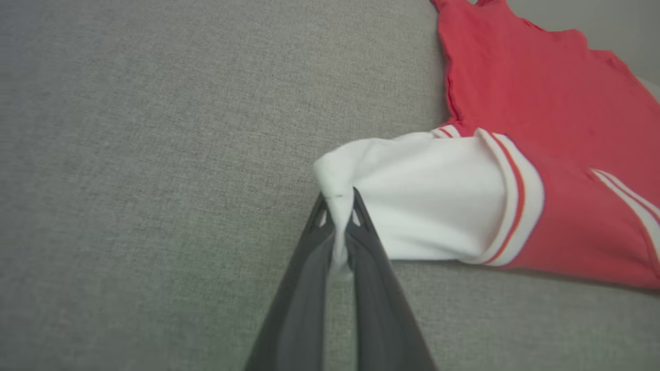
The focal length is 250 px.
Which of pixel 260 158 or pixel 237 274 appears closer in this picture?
pixel 237 274

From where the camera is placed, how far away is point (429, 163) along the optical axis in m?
0.110

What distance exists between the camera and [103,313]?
3.94 inches

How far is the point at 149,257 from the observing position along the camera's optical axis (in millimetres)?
111

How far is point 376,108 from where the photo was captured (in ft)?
0.561

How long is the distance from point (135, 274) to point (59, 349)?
0.126 feet

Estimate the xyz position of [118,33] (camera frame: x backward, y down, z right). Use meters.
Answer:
(-0.162, -0.096, -0.141)

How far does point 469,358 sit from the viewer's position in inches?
4.77

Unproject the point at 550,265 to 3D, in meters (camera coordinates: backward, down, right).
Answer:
(-0.126, 0.046, 0.115)

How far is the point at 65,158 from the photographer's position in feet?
0.393

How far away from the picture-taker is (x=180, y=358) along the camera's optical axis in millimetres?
100

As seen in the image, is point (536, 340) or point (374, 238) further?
point (536, 340)

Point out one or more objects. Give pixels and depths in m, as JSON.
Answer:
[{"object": "tabletop", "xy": [129, 155], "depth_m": 0.127}]

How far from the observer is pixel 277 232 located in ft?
0.412

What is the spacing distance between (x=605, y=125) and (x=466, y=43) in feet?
0.495

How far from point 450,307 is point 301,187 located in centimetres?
10.0

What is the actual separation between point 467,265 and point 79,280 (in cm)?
18.7

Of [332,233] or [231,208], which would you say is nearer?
[332,233]
